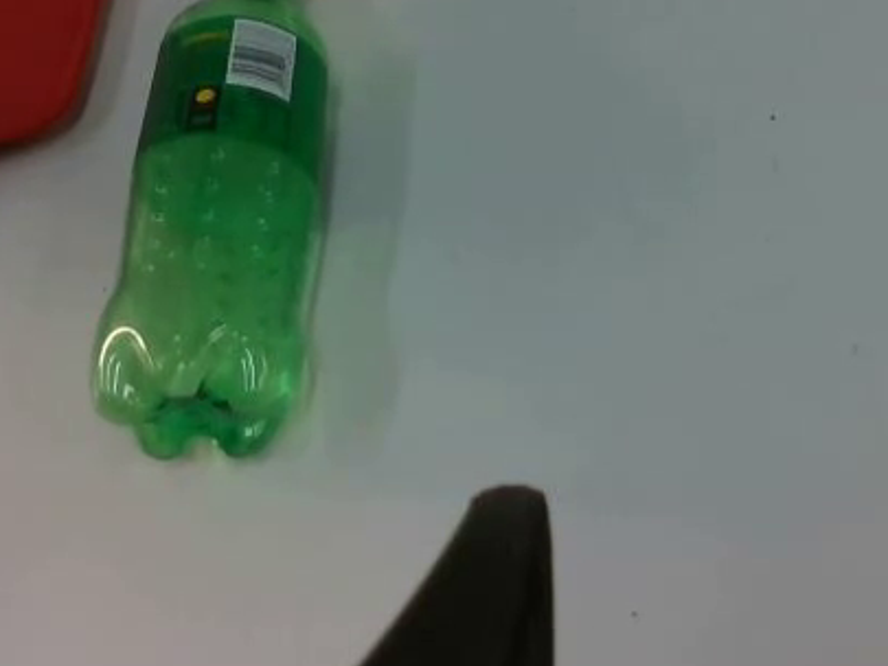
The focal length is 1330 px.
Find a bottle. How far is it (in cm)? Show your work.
Location: (200, 347)
Opposite edges: (135, 176), (318, 195)
Apparent span = sqrt((318 - 135)**2 + (195 - 176)**2) = 184 px
Actual span ~ 6.1 cm
Depth = focal length * actual span / apparent span = 1330 * 6.1 / 184 = 44.1 cm
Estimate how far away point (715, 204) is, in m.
0.505
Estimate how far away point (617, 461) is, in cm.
43.7
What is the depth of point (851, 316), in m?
0.470
